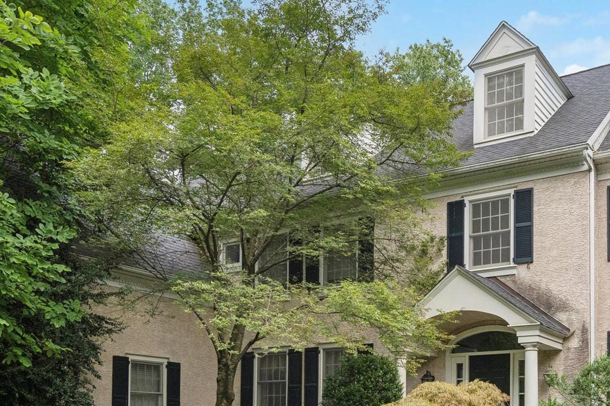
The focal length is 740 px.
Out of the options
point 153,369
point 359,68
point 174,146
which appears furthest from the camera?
point 153,369

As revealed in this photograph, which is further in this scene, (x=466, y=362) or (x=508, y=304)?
(x=466, y=362)

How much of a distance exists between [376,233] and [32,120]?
6.83 meters

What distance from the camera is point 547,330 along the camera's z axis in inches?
494

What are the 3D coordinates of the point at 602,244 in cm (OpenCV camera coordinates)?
(557, 76, 1332)

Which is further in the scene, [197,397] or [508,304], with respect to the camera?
[197,397]

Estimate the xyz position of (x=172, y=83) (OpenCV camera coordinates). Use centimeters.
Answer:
(-230, -209, 1371)

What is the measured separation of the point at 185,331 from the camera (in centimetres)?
1766

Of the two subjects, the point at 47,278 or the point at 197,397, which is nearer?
the point at 47,278

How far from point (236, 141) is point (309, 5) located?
3.95m

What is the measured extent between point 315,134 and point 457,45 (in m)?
17.7

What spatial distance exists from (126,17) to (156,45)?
289 centimetres

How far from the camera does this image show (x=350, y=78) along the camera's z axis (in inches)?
567

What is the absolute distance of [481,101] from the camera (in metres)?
16.0

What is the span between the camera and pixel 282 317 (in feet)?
38.8

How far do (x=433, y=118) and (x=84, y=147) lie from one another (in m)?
5.90

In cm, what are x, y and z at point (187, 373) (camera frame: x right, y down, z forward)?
(-269, 400, 1755)

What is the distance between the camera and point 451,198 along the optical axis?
1538cm

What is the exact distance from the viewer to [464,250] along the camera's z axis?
15.0 m

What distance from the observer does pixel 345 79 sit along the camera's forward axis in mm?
14358

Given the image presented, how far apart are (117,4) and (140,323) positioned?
23.1ft

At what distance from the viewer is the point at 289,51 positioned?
14346 mm

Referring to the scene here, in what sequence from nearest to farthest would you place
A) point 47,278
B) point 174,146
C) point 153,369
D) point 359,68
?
1. point 47,278
2. point 174,146
3. point 359,68
4. point 153,369
